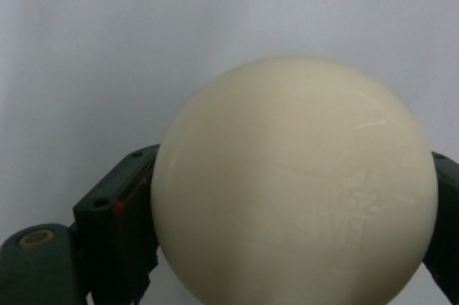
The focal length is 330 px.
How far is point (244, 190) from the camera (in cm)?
6.8
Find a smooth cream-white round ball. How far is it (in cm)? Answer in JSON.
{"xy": [294, 194], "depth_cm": 6.7}
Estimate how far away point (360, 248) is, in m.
0.069
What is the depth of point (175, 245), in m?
0.075
